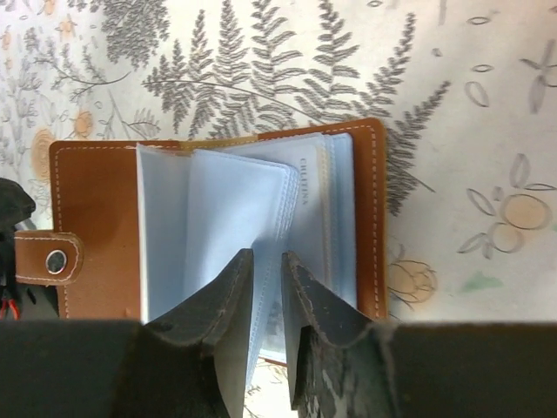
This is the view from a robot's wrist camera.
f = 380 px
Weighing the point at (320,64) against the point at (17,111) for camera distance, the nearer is the point at (320,64).
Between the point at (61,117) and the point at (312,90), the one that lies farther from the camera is the point at (61,117).
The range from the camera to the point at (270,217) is 5.9 in.
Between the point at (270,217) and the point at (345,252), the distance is 1.3 in.
